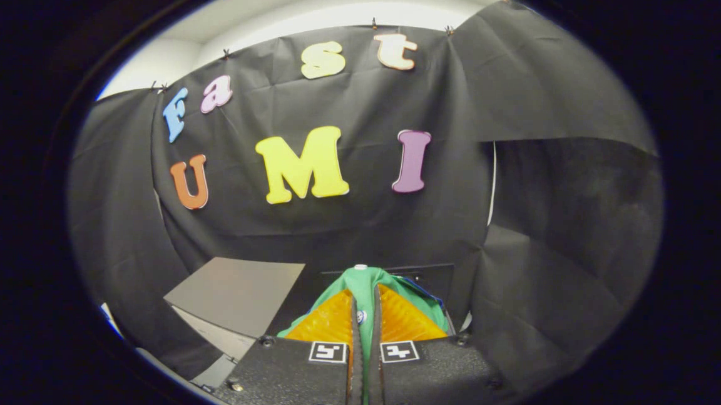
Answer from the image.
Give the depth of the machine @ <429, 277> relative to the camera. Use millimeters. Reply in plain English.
The range from the camera to the machine @ <429, 277> is 485 millimetres.

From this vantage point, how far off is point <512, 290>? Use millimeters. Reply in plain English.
Point <512, 290> has a depth from the camera of 597 millimetres.

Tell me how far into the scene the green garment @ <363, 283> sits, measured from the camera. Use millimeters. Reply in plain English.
The image puts the green garment @ <363, 283> at a depth of 136 millimetres.

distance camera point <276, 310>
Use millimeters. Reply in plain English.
The camera is separated from point <276, 310> by 352 millimetres.

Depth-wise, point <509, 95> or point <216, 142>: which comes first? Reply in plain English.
Between point <509, 95> and point <216, 142>, the one closer to the camera is point <509, 95>.

